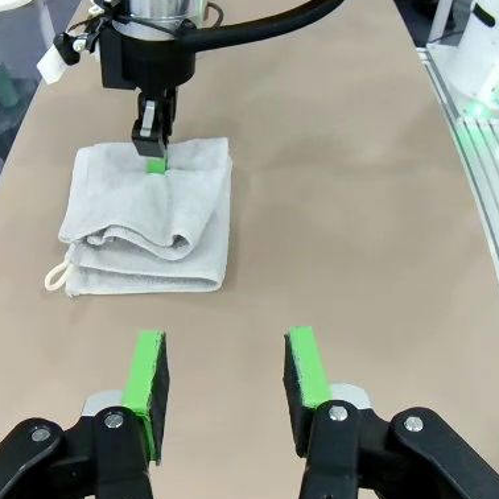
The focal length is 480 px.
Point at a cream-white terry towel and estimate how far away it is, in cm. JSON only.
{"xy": [143, 232], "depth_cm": 47.5}
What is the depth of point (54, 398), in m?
0.412
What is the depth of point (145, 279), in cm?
48.5
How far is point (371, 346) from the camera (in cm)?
43.8
